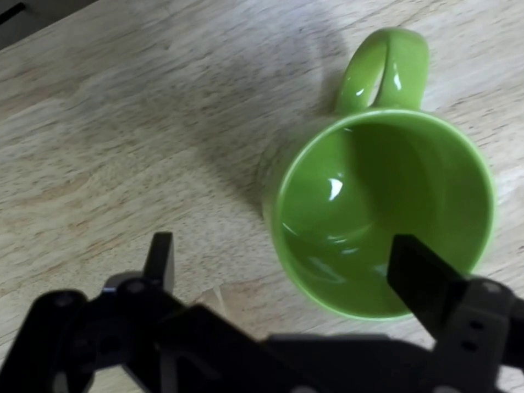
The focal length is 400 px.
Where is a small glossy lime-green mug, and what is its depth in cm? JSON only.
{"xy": [373, 175], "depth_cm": 23.7}
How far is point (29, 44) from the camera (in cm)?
24.2
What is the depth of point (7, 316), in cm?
27.7
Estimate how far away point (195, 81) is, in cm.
24.2
